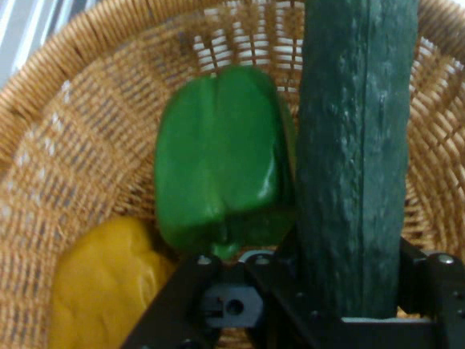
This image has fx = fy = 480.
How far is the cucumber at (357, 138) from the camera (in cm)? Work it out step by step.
Physical size ≈ 3.0 cm
Edge pixels: (298, 134), (405, 142)
Size in the image = √((405 − 298)² + (142 − 134)²) = 107 px
Depth = focal length × physical size ÷ size in the image = 480 × 3.0 ÷ 107 = 13.5 cm
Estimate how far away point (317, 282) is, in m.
0.138
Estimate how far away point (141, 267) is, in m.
0.206
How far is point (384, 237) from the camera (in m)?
0.135
